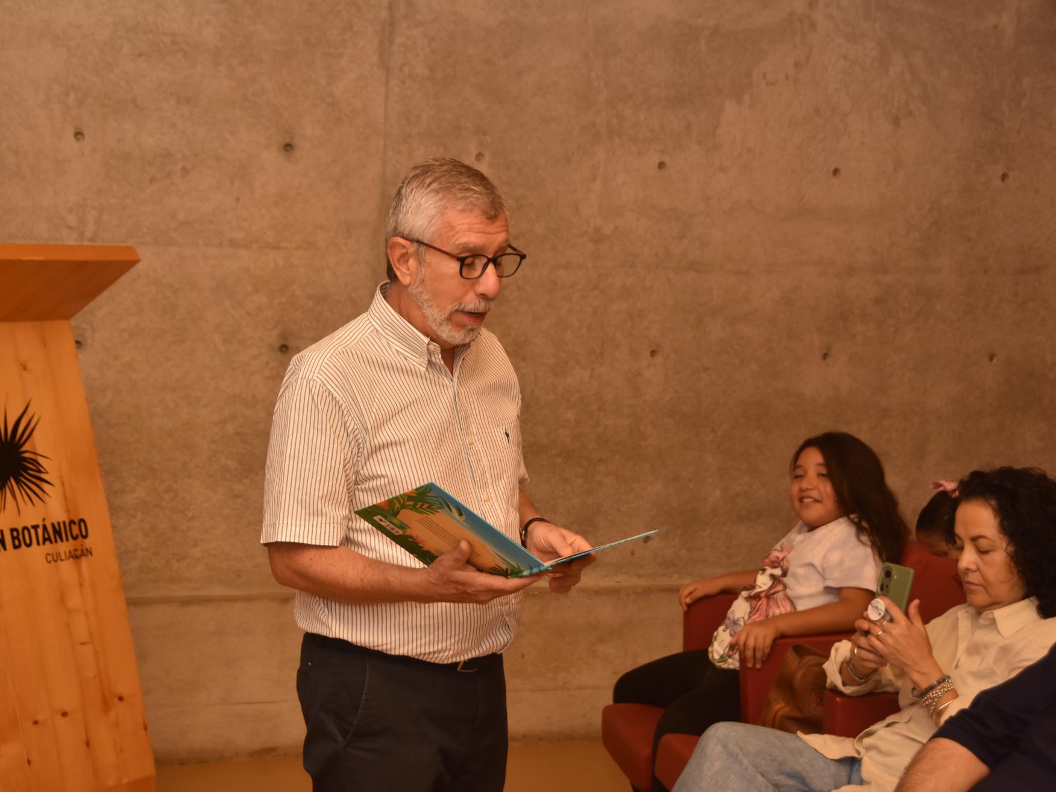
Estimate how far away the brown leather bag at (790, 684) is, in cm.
271.3
